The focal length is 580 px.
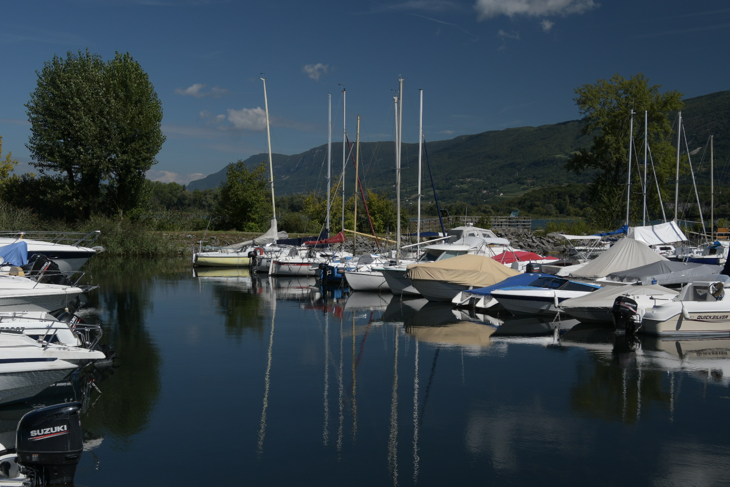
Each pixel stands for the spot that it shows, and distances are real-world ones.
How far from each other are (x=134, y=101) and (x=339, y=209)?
19944mm

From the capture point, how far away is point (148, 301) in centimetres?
2362

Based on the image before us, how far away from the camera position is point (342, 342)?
16.5m

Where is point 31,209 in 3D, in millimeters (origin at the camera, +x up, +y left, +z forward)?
(2657, 26021, 45406)

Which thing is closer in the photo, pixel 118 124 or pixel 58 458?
pixel 58 458

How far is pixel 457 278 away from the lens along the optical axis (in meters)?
22.9

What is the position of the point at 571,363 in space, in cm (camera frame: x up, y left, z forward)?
(-288, -496, 1398)

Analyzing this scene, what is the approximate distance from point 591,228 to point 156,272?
3814 centimetres

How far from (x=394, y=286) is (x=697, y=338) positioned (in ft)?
41.1

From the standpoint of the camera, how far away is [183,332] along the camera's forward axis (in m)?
17.8

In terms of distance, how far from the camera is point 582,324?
62.6 ft

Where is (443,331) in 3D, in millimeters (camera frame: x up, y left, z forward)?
(-2729, -2436, 18016)

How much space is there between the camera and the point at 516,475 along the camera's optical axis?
25.5ft

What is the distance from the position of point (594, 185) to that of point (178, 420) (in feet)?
175

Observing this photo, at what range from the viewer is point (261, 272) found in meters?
38.0

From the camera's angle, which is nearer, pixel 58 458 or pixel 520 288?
pixel 58 458

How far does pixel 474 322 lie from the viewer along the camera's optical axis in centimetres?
1992

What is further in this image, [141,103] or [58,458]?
[141,103]

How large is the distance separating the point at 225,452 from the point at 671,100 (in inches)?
2230

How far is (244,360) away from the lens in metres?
14.2

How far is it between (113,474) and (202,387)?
4.07m

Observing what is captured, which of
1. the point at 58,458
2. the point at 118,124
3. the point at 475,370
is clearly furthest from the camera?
the point at 118,124

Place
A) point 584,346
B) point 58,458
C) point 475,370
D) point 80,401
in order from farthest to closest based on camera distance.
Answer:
point 584,346
point 475,370
point 80,401
point 58,458
